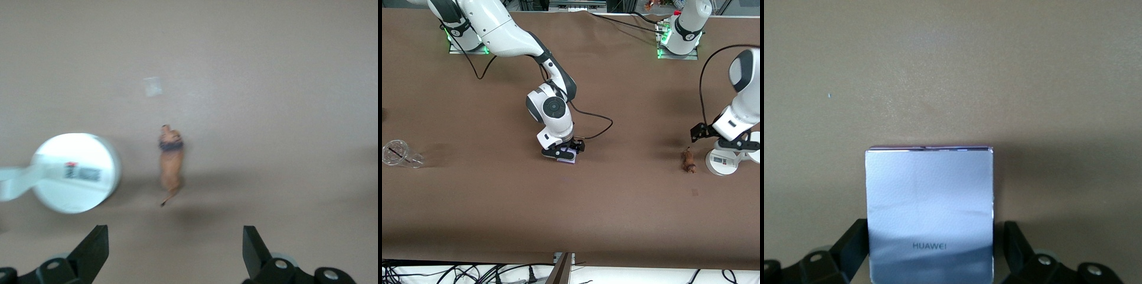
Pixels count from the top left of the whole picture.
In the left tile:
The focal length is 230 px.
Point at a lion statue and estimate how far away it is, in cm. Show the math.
Location: (170, 163)
Edge pixels: (160, 165), (181, 164)
Apparent size = √((181 - 160)² + (165 - 164)²) = 21 px
Real size ≈ 3.0 cm
Depth = focal length × real size / apparent size = 230 × 3.0 / 21 = 32.9 cm
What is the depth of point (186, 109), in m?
0.367
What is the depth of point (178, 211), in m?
0.372
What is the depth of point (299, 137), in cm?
37.4
